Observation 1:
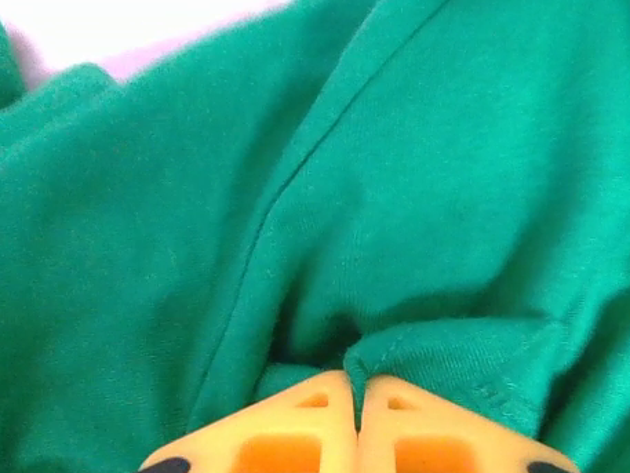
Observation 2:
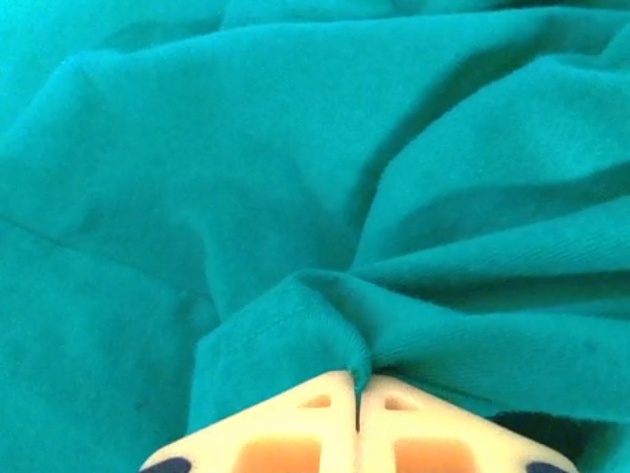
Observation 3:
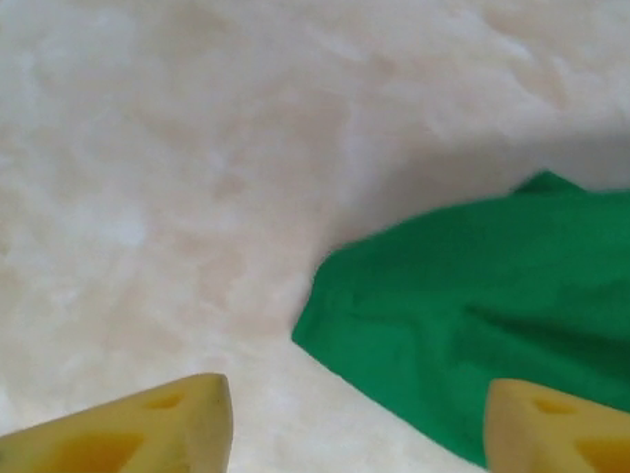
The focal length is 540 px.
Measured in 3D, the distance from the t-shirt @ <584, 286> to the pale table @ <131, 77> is 19.3 centimetres.
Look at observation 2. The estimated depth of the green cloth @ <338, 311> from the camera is 9.9 centimetres.
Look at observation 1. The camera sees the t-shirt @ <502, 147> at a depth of 11.5 centimetres.
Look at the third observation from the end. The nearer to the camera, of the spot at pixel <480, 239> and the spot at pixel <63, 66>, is the spot at pixel <480, 239>.
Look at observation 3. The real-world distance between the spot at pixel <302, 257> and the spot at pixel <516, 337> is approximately 8.4 centimetres.
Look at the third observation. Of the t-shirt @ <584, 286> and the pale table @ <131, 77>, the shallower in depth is the t-shirt.
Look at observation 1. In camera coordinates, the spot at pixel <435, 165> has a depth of 11.4 centimetres.
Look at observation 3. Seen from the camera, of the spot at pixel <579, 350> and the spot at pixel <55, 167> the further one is the spot at pixel <55, 167>.
